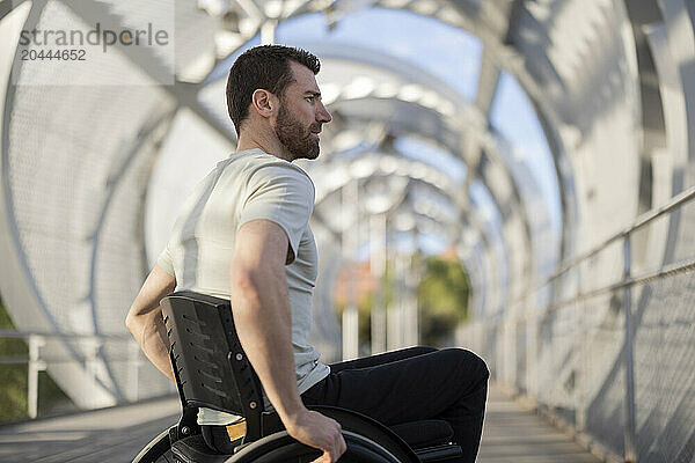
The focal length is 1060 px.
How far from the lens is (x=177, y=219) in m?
2.79

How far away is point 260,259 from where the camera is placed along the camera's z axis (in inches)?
89.4

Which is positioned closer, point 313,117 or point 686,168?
point 313,117

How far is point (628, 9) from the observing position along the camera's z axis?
7242 mm

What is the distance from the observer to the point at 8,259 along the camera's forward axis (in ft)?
28.4

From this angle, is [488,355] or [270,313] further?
[488,355]

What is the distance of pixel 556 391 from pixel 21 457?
4.84 meters

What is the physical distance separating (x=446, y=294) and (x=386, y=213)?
948 inches

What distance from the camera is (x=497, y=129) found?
1742 cm

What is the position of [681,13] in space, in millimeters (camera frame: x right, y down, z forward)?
(1951, -1275, 6215)

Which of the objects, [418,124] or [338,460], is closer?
[338,460]

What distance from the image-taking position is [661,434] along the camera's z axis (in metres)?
4.68

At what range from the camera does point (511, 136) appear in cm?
1742

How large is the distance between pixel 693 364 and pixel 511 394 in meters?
11.0

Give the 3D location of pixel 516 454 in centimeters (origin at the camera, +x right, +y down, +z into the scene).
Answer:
(109, 144, 689)

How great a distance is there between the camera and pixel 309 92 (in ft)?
8.94

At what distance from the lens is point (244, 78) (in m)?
2.73

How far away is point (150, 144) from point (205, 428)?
348 inches

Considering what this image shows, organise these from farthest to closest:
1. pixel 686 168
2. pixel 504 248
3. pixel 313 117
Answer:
pixel 504 248 > pixel 686 168 > pixel 313 117

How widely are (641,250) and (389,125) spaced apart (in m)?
15.8

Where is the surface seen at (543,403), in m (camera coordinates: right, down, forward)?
(1.91, 1.68, 10.38)

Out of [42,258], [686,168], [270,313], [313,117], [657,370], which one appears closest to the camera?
[270,313]

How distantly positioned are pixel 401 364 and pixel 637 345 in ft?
10.2
